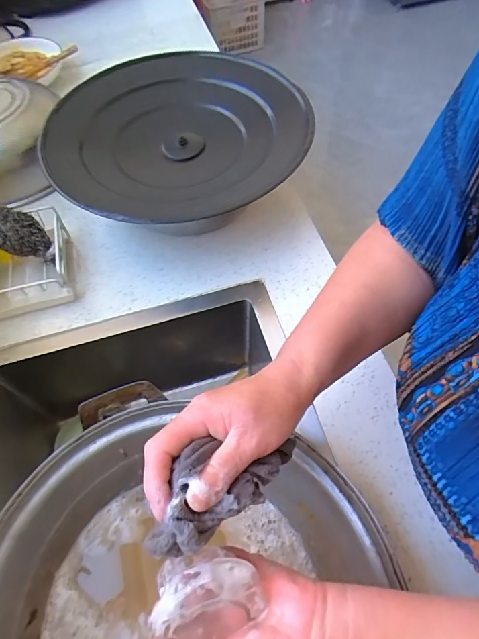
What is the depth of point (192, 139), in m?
0.535
